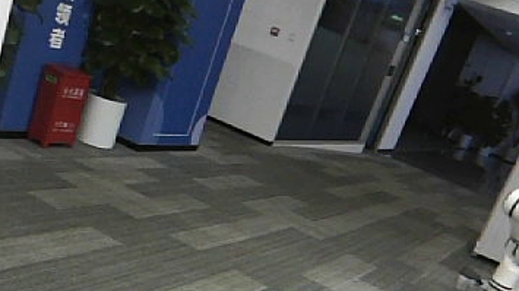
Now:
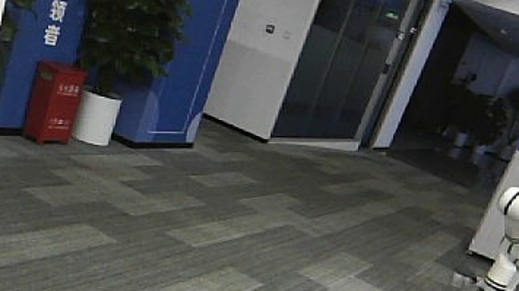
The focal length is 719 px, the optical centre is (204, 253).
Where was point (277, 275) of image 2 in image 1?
[281, 278]
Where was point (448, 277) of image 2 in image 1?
[452, 279]
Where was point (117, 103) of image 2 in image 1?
[122, 106]
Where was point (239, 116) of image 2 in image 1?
[243, 118]
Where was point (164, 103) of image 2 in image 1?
[169, 105]
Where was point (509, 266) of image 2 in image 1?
[514, 269]
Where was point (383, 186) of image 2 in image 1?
[388, 188]
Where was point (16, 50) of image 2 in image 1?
[22, 53]
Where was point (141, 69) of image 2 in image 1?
[145, 72]
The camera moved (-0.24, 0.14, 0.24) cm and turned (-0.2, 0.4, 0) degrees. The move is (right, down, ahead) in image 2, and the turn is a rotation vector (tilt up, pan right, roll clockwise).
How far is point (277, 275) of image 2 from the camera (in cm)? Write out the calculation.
In image 1: (281, 278)
Lens distortion: small
Without the rotation = (281, 278) rotated by (0.2, -0.4, 0) degrees = (276, 275)
Parallax in x = 276 − 277 = -1 px, too small to triangulate
Depth by eye ≈ 410.6 cm
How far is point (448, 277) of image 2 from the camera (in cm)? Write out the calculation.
In image 1: (452, 279)
Lens distortion: small
Without the rotation = (452, 279) rotated by (0.2, -0.4, 0) degrees = (446, 276)
Parallax in x = 446 − 448 = -2 px, too small to triangulate
Depth by eye ≈ 499.7 cm
